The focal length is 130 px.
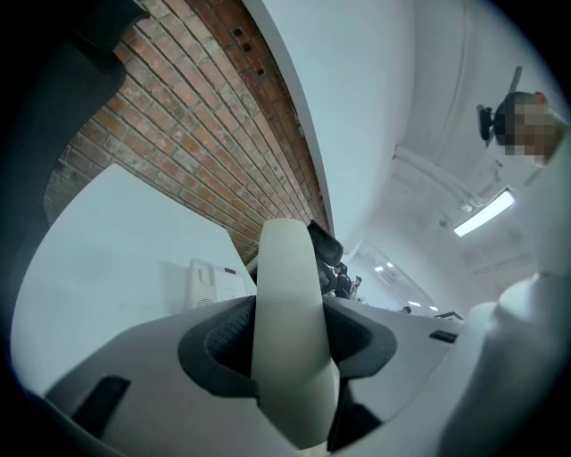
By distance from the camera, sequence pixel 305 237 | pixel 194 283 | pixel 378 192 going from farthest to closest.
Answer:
1. pixel 378 192
2. pixel 194 283
3. pixel 305 237

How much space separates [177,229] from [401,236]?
3.562 meters

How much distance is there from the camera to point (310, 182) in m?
1.021

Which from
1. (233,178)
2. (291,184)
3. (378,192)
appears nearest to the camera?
(233,178)

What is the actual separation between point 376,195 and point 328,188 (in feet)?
5.582

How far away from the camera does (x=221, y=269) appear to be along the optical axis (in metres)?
0.312

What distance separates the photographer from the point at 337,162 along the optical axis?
0.838 metres

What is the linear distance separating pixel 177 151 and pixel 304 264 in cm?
61.1

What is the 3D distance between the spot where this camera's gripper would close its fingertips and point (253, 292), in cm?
43.4

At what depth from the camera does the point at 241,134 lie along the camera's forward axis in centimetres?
50.5

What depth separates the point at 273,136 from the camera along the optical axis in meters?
0.600

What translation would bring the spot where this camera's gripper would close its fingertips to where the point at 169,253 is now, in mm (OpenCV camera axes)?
(-315, 9, 171)

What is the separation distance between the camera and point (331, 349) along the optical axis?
80 millimetres

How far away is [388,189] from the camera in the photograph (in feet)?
7.983

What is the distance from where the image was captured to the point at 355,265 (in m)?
4.116

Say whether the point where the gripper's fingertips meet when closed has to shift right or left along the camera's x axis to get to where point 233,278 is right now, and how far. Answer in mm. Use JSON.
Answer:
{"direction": "left", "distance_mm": 150}

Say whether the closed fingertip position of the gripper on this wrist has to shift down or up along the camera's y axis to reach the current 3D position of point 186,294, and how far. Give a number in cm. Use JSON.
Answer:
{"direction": "down", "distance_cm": 8.0}

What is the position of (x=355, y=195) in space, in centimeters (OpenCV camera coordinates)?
(79.3, -40.5, 144.6)

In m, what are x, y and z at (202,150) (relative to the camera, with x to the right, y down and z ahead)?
(-0.347, -0.324, 0.449)

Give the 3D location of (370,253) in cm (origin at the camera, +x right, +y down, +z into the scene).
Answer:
(252.4, 70.6, 368.0)

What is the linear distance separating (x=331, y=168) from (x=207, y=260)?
2.893 ft

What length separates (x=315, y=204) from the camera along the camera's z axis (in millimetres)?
1277

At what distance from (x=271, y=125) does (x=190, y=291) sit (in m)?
0.720

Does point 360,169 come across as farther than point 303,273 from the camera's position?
Yes

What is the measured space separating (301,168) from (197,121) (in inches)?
25.75

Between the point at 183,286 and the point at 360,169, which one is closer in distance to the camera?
the point at 183,286

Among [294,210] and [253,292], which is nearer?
[253,292]
